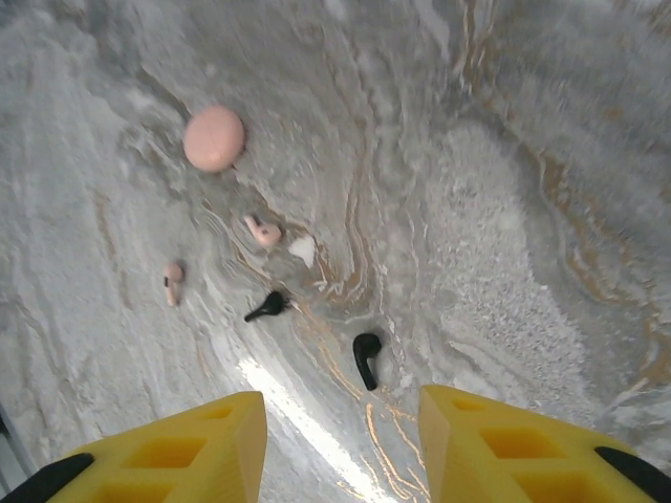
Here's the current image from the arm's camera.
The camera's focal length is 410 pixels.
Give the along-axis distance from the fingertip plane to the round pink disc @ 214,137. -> 233 mm or so.
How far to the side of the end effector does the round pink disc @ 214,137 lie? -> Best guess: 89 mm left.
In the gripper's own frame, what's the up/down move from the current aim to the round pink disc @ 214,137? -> Move 21 mm up.
